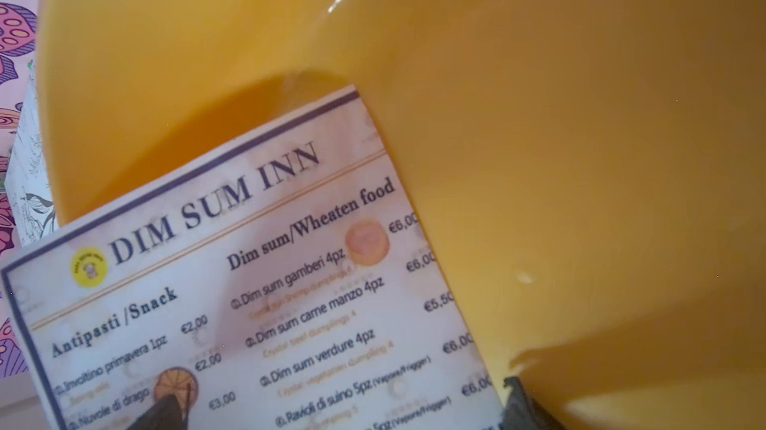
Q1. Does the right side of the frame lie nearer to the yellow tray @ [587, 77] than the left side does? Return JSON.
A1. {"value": "yes"}

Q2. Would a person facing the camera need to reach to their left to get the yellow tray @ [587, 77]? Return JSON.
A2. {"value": "yes"}

